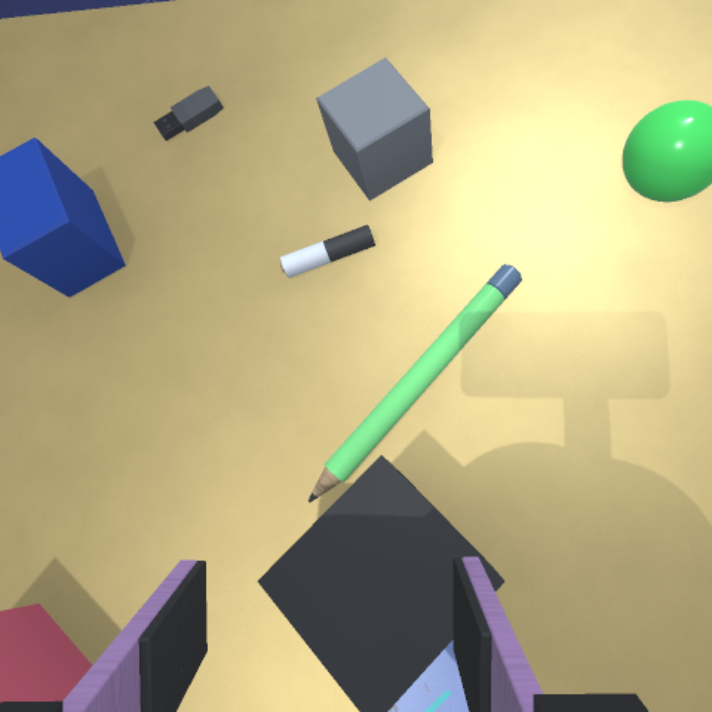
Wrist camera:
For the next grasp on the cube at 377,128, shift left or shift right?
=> right
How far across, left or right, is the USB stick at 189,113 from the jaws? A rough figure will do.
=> left by 9 centimeters
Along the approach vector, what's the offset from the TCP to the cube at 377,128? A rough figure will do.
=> 10 centimeters
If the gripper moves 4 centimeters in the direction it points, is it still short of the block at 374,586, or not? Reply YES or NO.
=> NO
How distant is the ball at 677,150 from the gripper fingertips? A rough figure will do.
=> 20 centimeters
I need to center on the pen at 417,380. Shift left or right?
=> right
